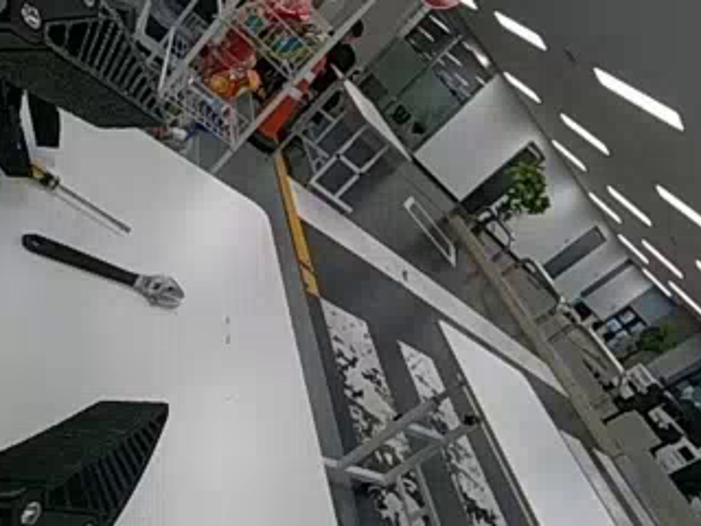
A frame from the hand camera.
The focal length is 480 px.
A straight line from the leafy plant at 526,189 to the spot at pixel 373,415 would be 19.0 feet long.
From the camera's viewpoint, the farther of the leafy plant at 526,189 and the spot at pixel 215,481 is the leafy plant at 526,189.
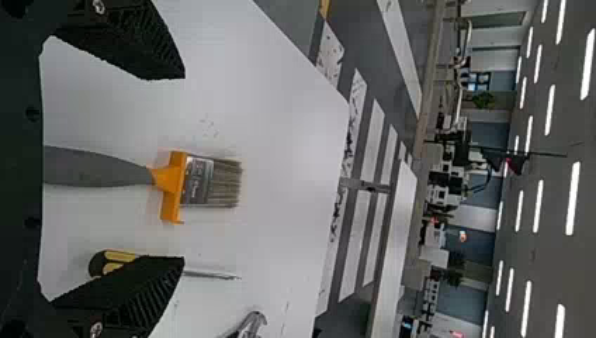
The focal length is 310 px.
A straight line from the spot at pixel 253,306 to the paintbrush at 200,182 would be 0.7 feet long.
From the camera's viewpoint, the farther of the spot at pixel 378,144 and the paintbrush at 200,182 is the spot at pixel 378,144.
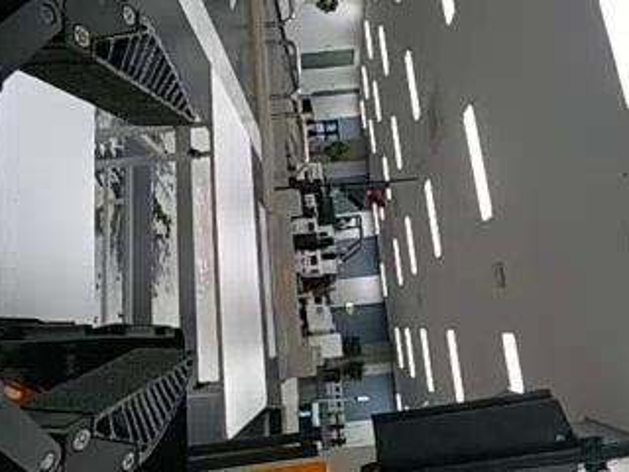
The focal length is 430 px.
A straight line from the spot at pixel 252,360 to the spot at pixel 282,354 would be 17.0 feet long.
From the camera's viewpoint, the farther of the spot at pixel 173,248 and the spot at pixel 26,238 is the spot at pixel 173,248.
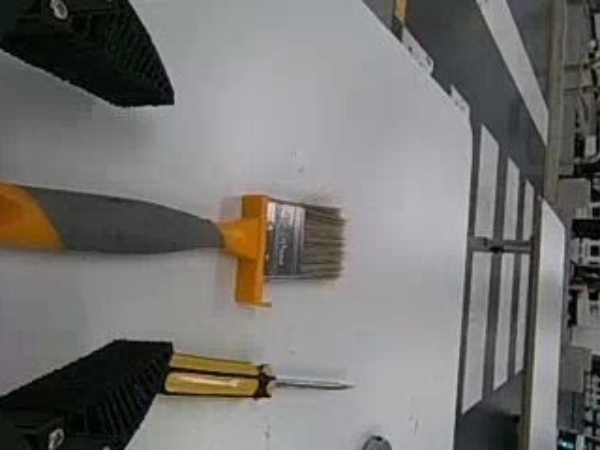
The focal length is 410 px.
A straight line from the spot at pixel 156,32 to the paintbrush at 143,224 would be 0.3 feet long.
From the camera's viewpoint, the farther of the paintbrush at 143,224 and the spot at pixel 567,100 is the spot at pixel 567,100.
